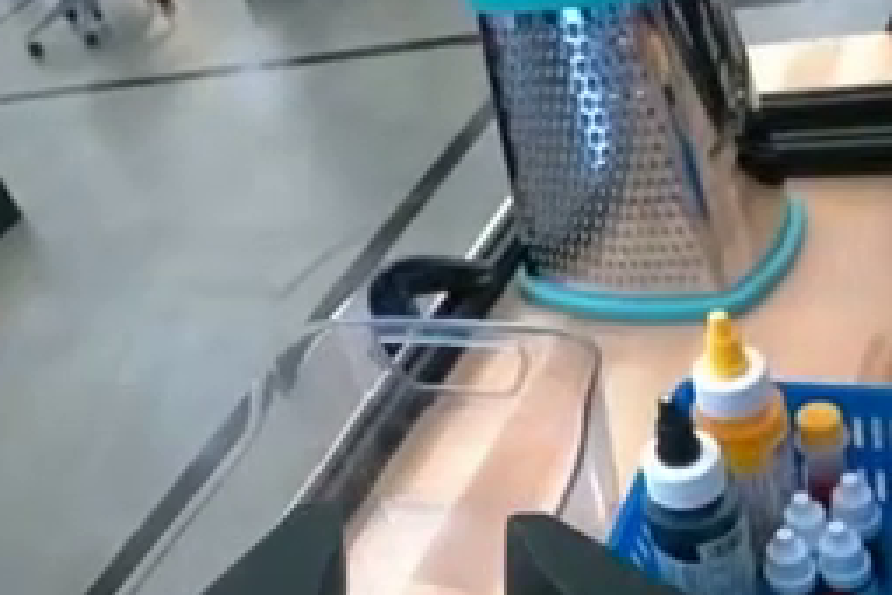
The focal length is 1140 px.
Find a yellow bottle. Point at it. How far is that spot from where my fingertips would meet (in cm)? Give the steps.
Where the fingertips would meet: at (426, 555), depth: about 11.0 cm
Yellow bottle: at (736, 393), depth: about 41.3 cm
Ahead = object depth - fingertip depth = 41.3 - 11.0 = 30.3 cm
Right of the fingertips: about 14.1 cm
Down from the fingertips: about -0.6 cm
Straight-line distance = sqrt(ahead^2 + right^2 + down^2) = sqrt(30.3^2 + 14.1^2 + (-0.6)^2) = 33.4 cm
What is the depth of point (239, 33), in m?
4.069
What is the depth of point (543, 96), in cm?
58.4
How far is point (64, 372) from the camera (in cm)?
261.4
